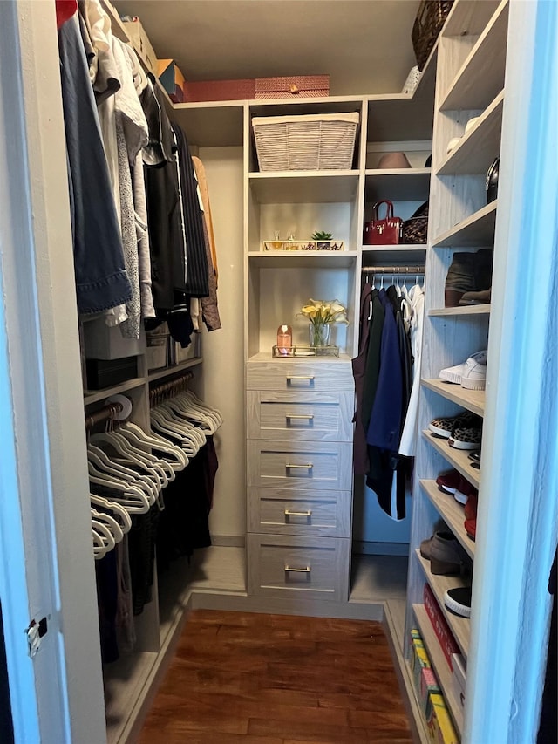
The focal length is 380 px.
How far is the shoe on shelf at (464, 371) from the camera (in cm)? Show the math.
Opposite edges: (438, 376), (485, 375)
Physical size ≈ 14.1 cm
Size in the image = sqrt((485 - 438)^2 + (376 - 375)^2) = 47 px
Distance from the camera = focal length * physical size / size in the image = 380 * 14.1 / 47 = 114.0 cm
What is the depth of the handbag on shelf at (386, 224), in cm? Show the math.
Opposite edges: (383, 199), (383, 245)
Physical size ≈ 19.5 cm
Size in the image = 245 - 199 = 46 px
Distance from the camera = focal length * physical size / size in the image = 380 * 19.5 / 46 = 161.1 cm
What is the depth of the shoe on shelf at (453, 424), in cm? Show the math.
Opposite edges: (429, 430), (480, 419)
Physical size ≈ 17.4 cm
Size in the image = sqrt((480 - 429)^2 + (430 - 419)^2) = 52 px
Distance from the camera = focal length * physical size / size in the image = 380 * 17.4 / 52 = 127.2 cm
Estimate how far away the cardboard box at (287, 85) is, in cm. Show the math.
Opposite edges: (254, 89), (329, 85)
Physical size ≈ 30.5 cm
Size in the image = sqrt((329 - 254)^2 + (89 - 85)^2) = 75 px
Distance from the camera = focal length * physical size / size in the image = 380 * 30.5 / 75 = 154.5 cm
